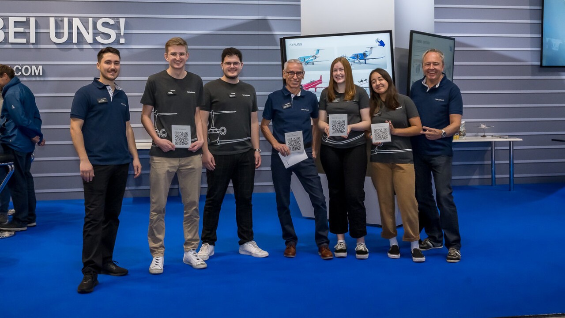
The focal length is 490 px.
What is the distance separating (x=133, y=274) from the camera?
3.21 m

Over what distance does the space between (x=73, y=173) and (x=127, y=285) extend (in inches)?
149

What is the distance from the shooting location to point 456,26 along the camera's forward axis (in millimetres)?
6719

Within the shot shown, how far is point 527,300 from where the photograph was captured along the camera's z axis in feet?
8.70

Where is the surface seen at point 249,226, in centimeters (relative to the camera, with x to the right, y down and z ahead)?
(-25, 50, 366)

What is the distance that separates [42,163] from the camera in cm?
625

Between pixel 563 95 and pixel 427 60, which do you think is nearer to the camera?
pixel 427 60

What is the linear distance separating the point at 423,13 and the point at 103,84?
125 inches

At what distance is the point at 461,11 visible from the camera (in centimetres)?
673

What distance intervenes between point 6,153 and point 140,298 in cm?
258

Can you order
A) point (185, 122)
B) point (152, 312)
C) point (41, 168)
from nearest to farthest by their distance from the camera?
1. point (152, 312)
2. point (185, 122)
3. point (41, 168)

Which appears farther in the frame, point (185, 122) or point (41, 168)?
point (41, 168)

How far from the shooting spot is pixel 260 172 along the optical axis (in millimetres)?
6633

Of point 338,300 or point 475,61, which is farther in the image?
point 475,61

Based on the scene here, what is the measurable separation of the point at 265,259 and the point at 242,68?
3592 mm

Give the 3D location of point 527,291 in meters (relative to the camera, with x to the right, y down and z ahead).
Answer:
(1.39, 0.75, 2.79)

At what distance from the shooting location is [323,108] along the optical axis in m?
3.52

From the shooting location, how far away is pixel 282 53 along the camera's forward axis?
481cm

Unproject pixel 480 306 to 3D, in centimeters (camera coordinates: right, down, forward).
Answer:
(104, 77, 259)

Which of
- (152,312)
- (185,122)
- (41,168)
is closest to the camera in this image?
(152,312)

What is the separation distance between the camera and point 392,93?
3.38m

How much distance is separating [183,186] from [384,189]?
4.49 ft

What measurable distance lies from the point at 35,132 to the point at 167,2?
263cm
